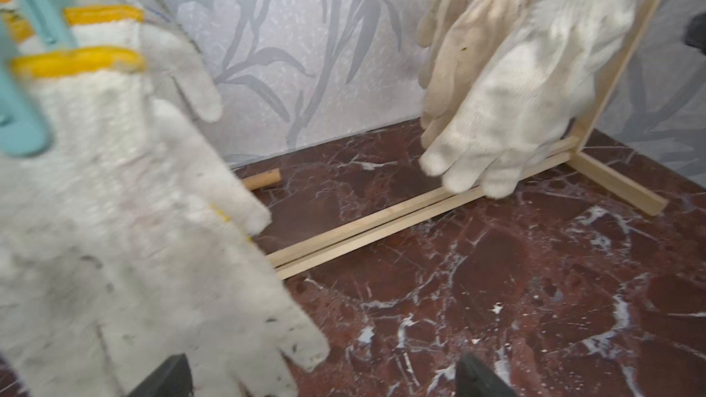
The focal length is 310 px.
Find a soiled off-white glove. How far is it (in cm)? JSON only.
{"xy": [533, 89], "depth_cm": 23.5}
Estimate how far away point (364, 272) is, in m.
0.411
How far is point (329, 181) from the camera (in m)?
0.544
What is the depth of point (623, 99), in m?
0.600
